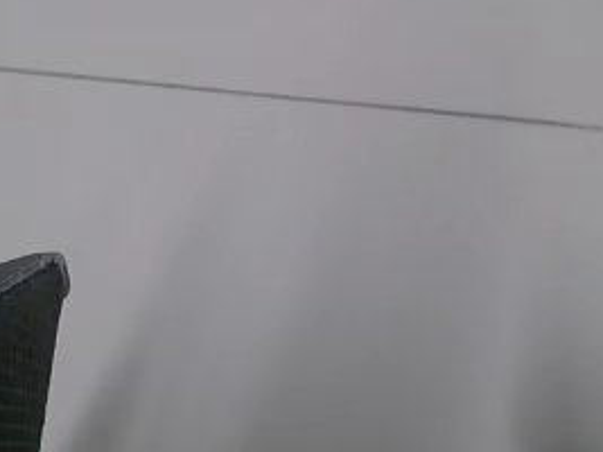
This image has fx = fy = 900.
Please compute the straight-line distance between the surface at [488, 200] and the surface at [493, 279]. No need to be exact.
~3 centimeters.
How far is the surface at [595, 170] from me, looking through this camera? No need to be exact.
~22 centimeters.
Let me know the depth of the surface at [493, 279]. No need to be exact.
~19 centimeters.
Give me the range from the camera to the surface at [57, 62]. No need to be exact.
~27 centimeters.
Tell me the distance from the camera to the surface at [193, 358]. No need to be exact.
~18 centimeters.
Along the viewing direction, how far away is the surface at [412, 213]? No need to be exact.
~21 centimeters.
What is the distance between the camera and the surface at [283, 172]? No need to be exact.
~22 centimeters.
